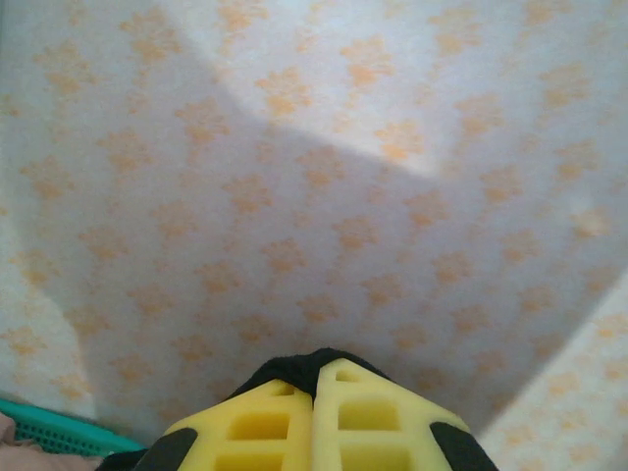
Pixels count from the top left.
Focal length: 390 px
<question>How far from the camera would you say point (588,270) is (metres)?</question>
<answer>about 0.529 metres</answer>
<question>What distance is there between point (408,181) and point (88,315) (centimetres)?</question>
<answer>about 44.6 centimetres</answer>
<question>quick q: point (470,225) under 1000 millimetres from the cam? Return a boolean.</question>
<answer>true</answer>
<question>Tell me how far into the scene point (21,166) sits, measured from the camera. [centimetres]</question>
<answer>about 42.0 centimetres</answer>
